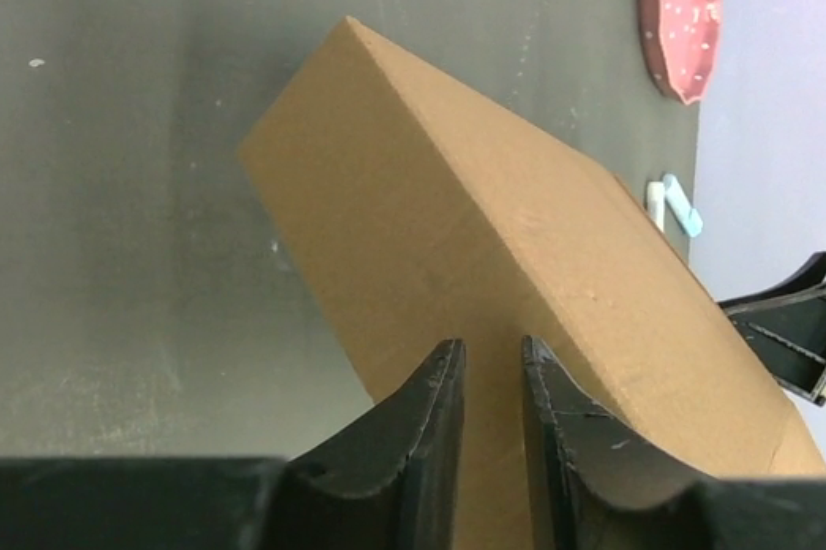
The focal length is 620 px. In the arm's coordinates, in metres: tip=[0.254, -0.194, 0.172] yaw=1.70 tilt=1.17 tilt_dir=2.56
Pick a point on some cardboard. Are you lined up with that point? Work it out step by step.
Cardboard: pixel (436, 217)
Where the gripper would land, going straight down: (405, 339)
Gap right in the image ≈ 0.006 m
Gap up in the image ≈ 0.032 m
Image right, in the arm's axes = (cos(yaw), sin(yaw)) = (cos(1.70), sin(1.70)) = (-0.129, 0.992)
Image up, in the arm's axes = (-sin(yaw), cos(yaw)) = (-0.992, -0.129)
Move = gap right × image right + gap up × image up = 0.006 × (-0.129, 0.992) + 0.032 × (-0.992, -0.129) = (-0.033, 0.002) m
New position = tip + move = (0.254, -0.194) + (-0.033, 0.002) = (0.221, -0.192) m
Length of the move = √((-0.033)² + 0.002²) = 0.033 m
Lined up (within 0.02 m)? 0.033 ≥ 0.02, so no
